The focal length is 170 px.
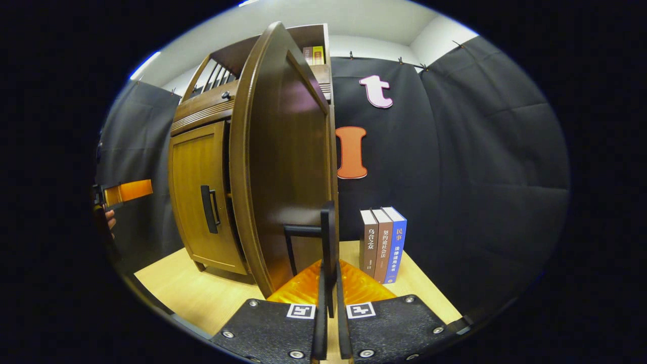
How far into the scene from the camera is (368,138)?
0.841 m

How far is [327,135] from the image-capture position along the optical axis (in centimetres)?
34.7

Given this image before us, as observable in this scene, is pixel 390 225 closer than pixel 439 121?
Yes

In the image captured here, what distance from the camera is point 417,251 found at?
0.874m

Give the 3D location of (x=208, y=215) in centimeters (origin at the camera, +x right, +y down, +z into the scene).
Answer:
(-31.9, 9.0, 35.0)

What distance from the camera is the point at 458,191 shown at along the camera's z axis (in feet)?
2.359

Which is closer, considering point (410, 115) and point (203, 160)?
point (203, 160)

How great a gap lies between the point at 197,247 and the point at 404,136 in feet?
3.880

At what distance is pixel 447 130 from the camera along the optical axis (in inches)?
28.60

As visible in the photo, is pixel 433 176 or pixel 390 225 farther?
pixel 433 176

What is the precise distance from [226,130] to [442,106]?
1.158 m

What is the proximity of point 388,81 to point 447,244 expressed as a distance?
1279 millimetres

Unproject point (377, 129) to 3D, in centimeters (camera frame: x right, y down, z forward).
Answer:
(29.9, -36.3, 83.1)

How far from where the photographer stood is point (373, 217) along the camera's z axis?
1.588 feet

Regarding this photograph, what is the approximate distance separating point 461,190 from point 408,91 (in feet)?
2.554

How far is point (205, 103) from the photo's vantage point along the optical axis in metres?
0.346

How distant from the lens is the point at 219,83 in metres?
0.574
